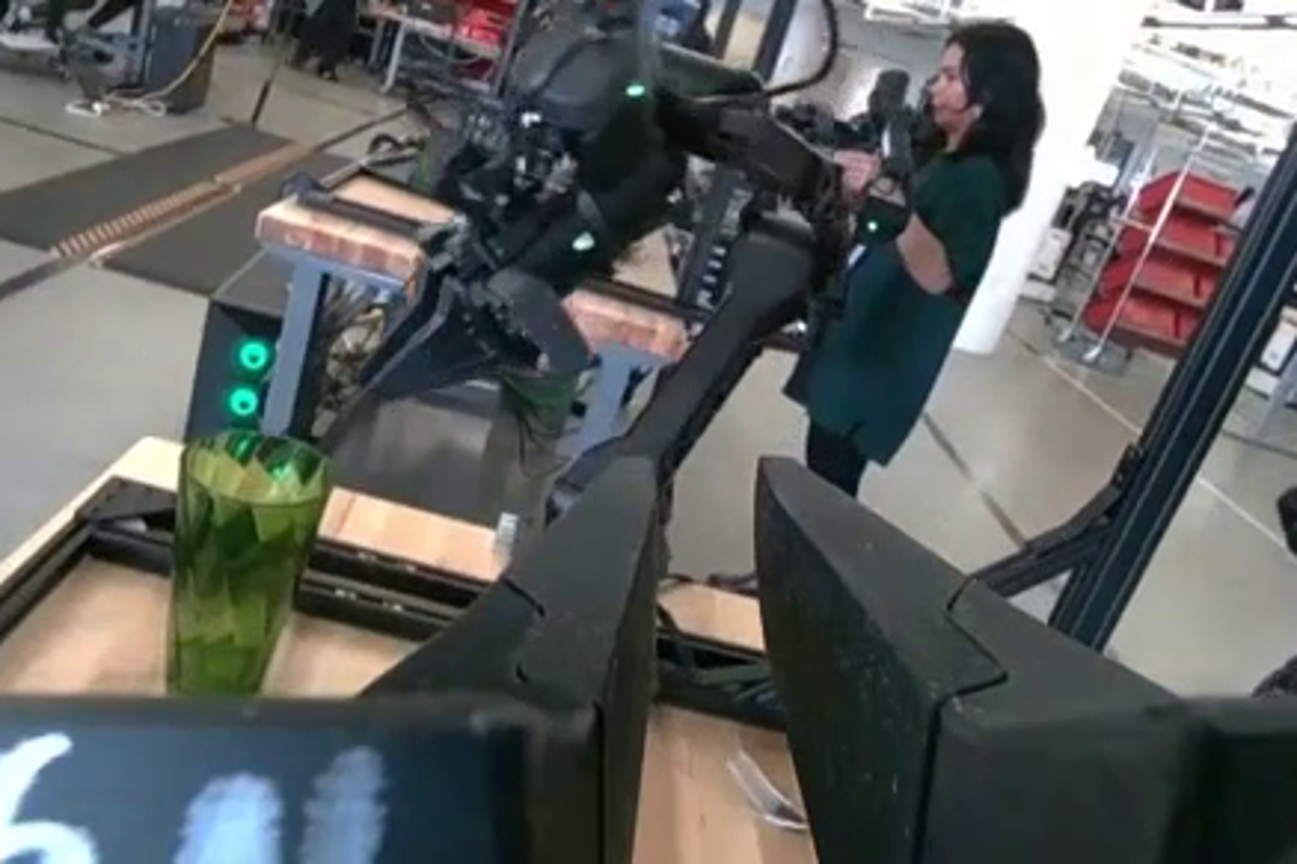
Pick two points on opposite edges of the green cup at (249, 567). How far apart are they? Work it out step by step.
True span ≈ 7.3 cm
Opposite edges: (174, 559), (297, 573)
Span in the image = √((297 − 174)² + (573 − 559)²) = 124 px
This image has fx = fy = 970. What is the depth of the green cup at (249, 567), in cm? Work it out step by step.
Distance from the camera = focal length × true span ÷ span in the image = 970 × 7.3 ÷ 124 = 57.1 cm
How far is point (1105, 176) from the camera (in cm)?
544.8
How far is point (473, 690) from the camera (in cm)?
5.8
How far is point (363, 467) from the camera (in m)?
2.523
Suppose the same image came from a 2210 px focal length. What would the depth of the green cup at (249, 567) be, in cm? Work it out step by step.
Distance from the camera = focal length × true span ÷ span in the image = 2210 × 7.3 ÷ 124 = 130.1 cm
